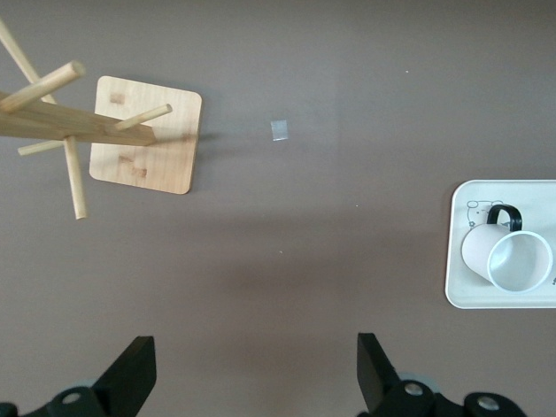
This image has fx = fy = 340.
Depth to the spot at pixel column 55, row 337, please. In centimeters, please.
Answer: 59.4
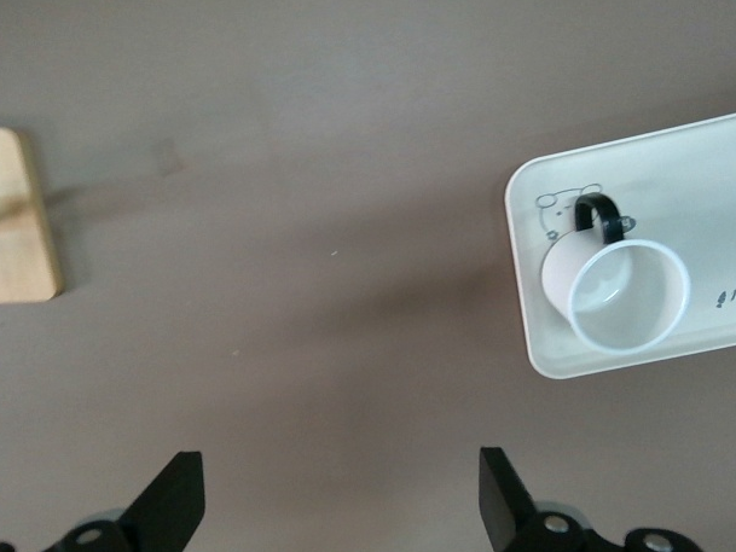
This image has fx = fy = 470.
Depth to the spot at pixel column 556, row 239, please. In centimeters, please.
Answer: 43.4
